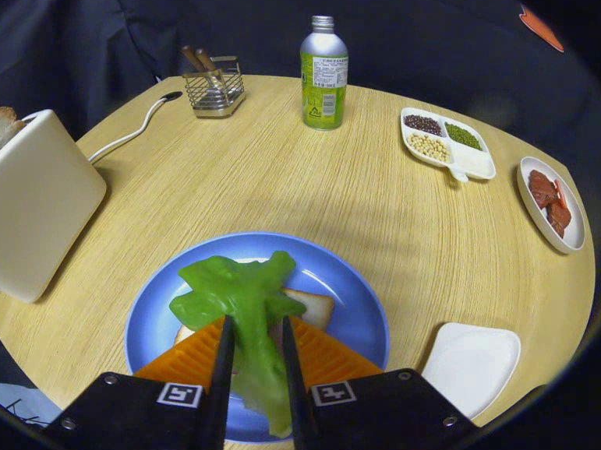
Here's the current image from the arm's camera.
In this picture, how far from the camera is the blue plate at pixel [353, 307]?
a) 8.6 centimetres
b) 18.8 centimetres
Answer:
b
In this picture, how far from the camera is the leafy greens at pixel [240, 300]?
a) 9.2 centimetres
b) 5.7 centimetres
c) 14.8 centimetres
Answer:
c
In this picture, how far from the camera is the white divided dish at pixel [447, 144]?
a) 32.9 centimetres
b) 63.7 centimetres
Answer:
a
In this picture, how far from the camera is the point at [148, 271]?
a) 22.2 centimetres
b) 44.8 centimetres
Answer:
a
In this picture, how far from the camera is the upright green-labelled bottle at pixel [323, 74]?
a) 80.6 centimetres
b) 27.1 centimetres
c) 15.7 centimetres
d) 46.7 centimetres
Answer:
b
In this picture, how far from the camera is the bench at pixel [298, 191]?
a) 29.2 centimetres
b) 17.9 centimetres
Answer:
a
